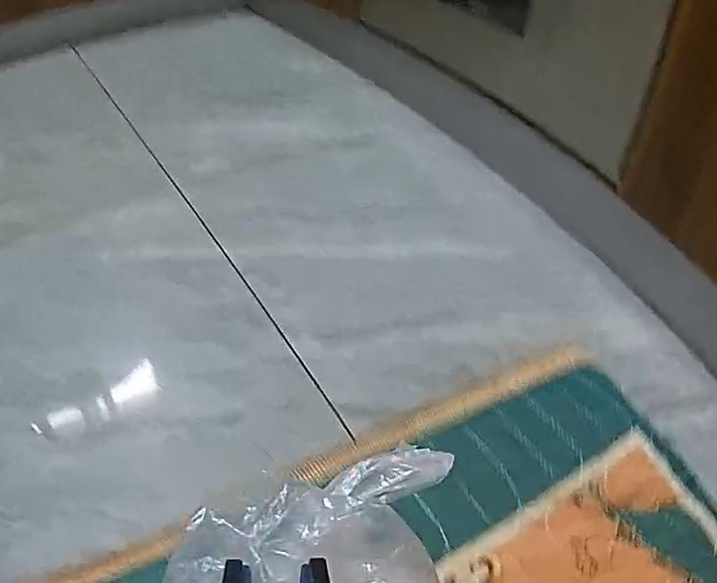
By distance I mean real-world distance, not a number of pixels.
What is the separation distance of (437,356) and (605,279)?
293mm

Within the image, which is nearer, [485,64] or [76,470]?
[76,470]

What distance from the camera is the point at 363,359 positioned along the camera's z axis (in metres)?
0.602

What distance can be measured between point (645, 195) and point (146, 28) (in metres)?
1.156

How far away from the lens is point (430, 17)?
0.917 m

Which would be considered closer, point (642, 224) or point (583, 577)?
point (583, 577)

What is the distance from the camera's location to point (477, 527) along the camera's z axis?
22.4 centimetres

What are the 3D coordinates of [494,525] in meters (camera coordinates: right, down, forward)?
(0.056, 0.089, 0.226)

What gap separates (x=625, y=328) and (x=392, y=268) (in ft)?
0.943

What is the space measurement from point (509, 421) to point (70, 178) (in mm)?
757

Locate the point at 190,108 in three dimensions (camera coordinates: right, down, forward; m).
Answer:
(-0.270, -0.318, 0.989)

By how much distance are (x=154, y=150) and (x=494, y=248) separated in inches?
19.82

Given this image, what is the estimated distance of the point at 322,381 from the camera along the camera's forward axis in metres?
0.574

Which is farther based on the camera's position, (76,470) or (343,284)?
(343,284)

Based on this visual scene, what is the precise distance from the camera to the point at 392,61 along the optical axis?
1047 millimetres

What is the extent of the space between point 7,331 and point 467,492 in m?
0.541

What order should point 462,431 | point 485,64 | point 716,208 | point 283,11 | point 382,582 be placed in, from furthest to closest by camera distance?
point 283,11 → point 485,64 → point 716,208 → point 462,431 → point 382,582

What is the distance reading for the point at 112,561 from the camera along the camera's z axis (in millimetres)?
195

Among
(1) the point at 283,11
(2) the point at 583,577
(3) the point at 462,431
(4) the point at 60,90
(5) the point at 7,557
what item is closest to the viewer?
(2) the point at 583,577

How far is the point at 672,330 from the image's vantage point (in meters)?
0.703

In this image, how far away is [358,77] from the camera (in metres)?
1.142

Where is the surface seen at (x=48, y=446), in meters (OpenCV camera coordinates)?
(-0.273, 0.129, 0.484)

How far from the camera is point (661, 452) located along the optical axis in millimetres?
259
